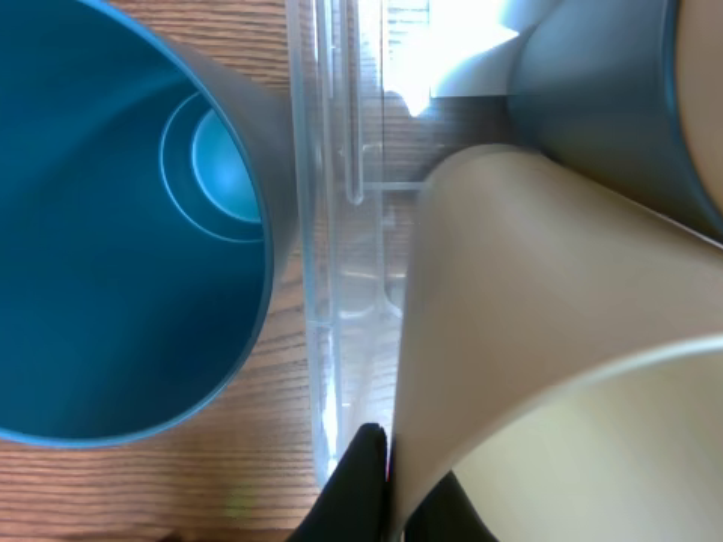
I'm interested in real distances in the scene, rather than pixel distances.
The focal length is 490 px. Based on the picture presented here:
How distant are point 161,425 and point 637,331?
0.09m

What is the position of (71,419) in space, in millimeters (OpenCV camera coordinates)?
(-63, 33, 112)

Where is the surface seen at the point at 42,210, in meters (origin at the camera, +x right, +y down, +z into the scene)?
(-0.097, -0.019, 0.156)

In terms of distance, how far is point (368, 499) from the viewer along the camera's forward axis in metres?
0.07

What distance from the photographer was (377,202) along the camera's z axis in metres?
0.25

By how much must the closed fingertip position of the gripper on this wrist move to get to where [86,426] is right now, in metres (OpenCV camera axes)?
(-0.065, 0.000, 0.014)

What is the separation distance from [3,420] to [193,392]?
40 millimetres

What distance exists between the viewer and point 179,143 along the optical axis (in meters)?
0.24

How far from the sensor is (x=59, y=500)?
1.065 ft

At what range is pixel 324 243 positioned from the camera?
26.0 cm

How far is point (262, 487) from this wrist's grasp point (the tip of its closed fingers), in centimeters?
25.1

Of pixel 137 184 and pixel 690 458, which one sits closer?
pixel 690 458

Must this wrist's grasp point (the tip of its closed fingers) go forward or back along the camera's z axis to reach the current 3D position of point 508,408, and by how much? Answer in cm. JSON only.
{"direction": "back", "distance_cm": 3.4}

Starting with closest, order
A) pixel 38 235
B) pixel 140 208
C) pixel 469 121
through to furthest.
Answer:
pixel 38 235, pixel 140 208, pixel 469 121

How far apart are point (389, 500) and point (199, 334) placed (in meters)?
0.10

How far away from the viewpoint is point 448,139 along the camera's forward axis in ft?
0.79

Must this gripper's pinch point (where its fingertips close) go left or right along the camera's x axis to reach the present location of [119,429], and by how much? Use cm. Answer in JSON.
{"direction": "left", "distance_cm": 5.7}

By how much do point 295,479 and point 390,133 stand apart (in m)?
0.22

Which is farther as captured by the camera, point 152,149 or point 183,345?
point 152,149

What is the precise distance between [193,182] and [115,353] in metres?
0.13

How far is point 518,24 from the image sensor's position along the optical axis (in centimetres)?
22.0

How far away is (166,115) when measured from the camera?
0.713 ft

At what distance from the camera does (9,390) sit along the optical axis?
11.6cm

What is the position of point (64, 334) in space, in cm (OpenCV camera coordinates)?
(-8.0, 1.7, 13.8)

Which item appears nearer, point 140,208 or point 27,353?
point 27,353

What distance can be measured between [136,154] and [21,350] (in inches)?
4.11

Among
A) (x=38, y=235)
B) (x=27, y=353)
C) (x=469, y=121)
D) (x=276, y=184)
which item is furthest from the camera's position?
(x=469, y=121)
